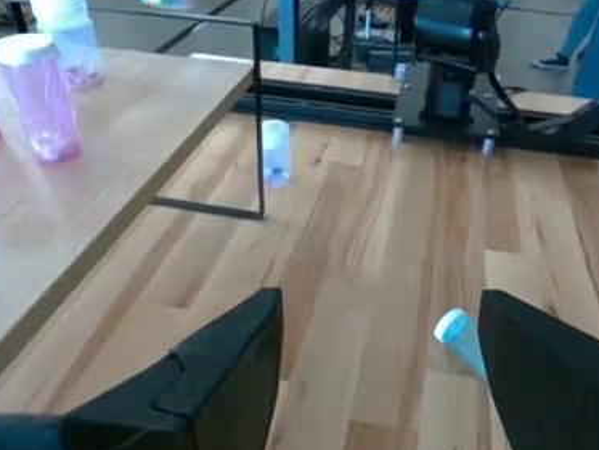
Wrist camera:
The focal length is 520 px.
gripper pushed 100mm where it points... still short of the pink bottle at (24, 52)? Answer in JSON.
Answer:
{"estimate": true}
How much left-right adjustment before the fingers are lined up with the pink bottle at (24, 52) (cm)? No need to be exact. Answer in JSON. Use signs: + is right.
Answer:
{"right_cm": -16}
